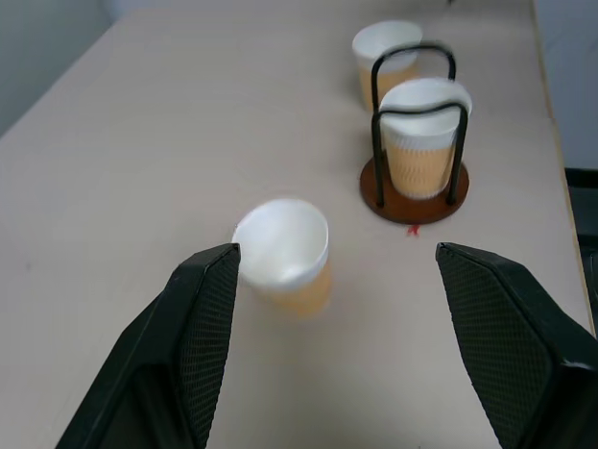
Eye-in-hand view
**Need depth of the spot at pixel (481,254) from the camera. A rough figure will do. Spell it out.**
nine centimetres

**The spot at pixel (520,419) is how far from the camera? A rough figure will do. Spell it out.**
seven centimetres

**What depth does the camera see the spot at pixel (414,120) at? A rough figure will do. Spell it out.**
twenty-nine centimetres

